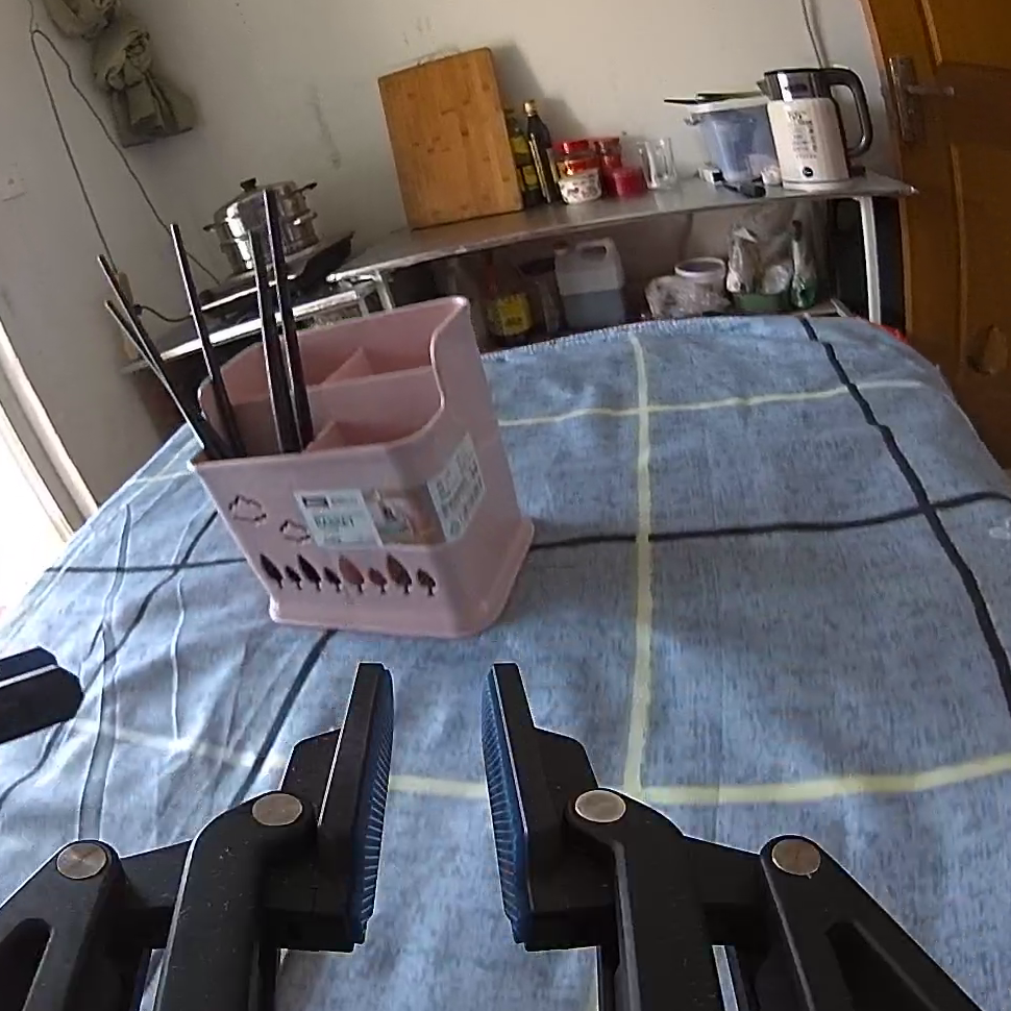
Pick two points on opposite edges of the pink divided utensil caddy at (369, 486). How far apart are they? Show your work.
True span ≈ 15.3 cm
Edge pixels: (228, 528), (502, 448)
Span in the image = √((502 − 228)² + (528 − 448)²) = 285 px
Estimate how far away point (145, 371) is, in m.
1.559
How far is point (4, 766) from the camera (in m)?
0.320
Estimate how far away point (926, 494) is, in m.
0.270
